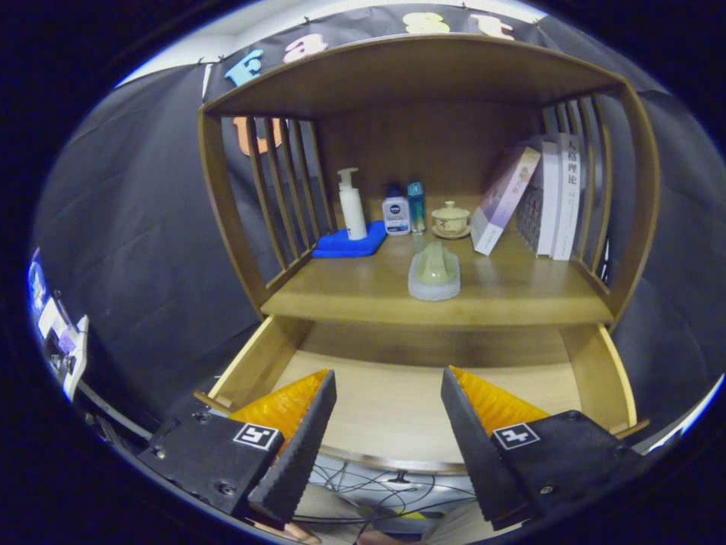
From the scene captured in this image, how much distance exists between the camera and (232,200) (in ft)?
1.019

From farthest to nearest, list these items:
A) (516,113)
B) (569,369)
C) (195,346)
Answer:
(195,346), (516,113), (569,369)

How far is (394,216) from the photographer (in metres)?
0.537

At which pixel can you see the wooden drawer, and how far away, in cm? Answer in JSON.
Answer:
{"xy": [429, 401], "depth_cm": 29.2}

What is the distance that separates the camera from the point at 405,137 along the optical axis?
1.510ft

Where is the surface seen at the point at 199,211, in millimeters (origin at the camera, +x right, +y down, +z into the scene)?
(-717, -306, 871)

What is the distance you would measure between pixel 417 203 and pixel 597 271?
39.3 cm

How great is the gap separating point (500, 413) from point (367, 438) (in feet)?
0.853

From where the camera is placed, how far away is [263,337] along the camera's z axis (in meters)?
0.347

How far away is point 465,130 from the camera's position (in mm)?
410

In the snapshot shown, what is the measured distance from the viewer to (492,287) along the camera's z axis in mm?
318

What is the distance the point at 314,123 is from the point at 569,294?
636 millimetres

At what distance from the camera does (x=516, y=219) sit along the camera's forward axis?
1.567 ft

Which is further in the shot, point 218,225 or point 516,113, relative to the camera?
point 516,113

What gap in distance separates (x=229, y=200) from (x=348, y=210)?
269 mm

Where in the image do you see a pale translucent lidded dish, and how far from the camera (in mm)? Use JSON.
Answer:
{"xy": [435, 273], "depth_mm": 312}

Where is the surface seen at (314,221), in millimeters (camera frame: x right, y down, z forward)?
(-110, -130, 533)

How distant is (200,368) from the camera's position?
891mm

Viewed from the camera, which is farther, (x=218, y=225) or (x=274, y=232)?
(x=274, y=232)
